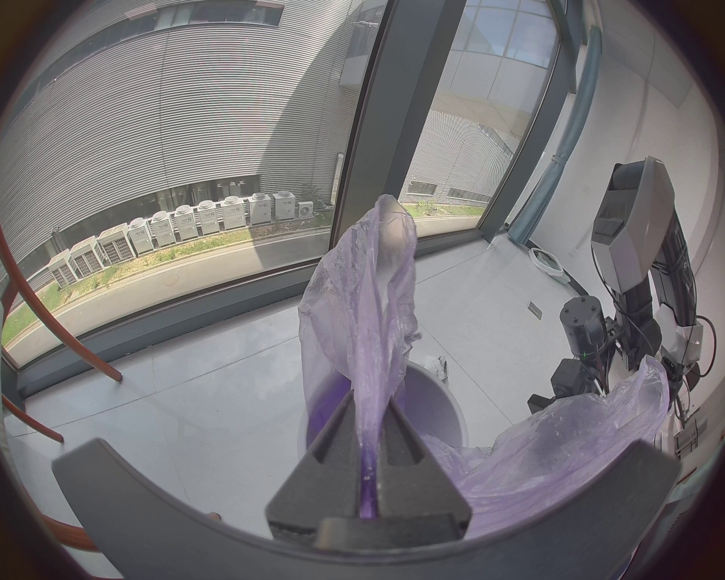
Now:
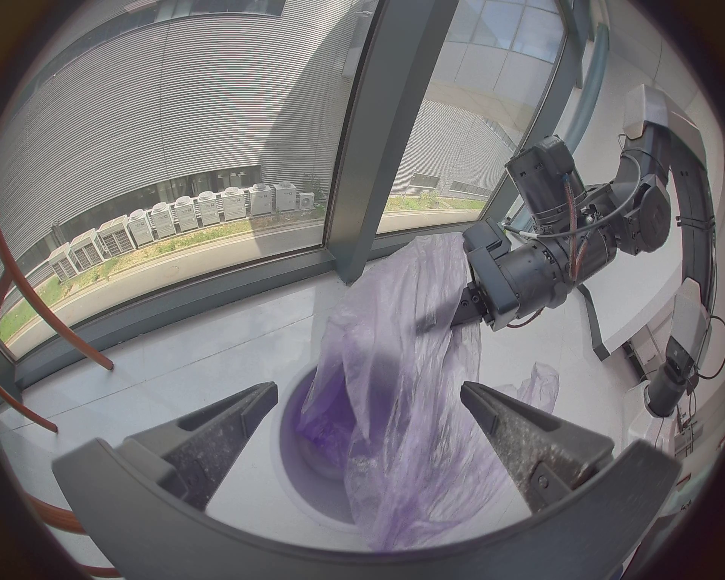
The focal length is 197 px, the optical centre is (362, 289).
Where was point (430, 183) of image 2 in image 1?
[428, 190]
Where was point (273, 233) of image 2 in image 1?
[273, 242]
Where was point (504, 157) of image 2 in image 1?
[501, 163]
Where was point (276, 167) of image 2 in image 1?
[274, 176]
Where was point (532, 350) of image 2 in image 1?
[529, 353]
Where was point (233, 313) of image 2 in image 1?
[233, 322]
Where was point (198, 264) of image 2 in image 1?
[197, 273]
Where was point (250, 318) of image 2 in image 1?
[250, 327]
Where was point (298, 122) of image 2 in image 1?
[298, 131]
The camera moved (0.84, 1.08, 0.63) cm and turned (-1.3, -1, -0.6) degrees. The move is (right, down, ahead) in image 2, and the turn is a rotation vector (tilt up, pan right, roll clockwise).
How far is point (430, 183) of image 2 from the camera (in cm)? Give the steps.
Same point in image 1: (428, 190)
Lens distortion: too large to triangulate
Estimated depth: about 82.2 cm
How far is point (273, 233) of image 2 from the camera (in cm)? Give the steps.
Same point in image 1: (273, 242)
Lens distortion: small
With the camera's turn undone = (273, 242) rotated by (1.3, 1, 0.6) degrees = (277, 237)
Parallax in x = 277 - 273 = 4 px, too small to triangulate
Estimated depth: about 54.4 cm
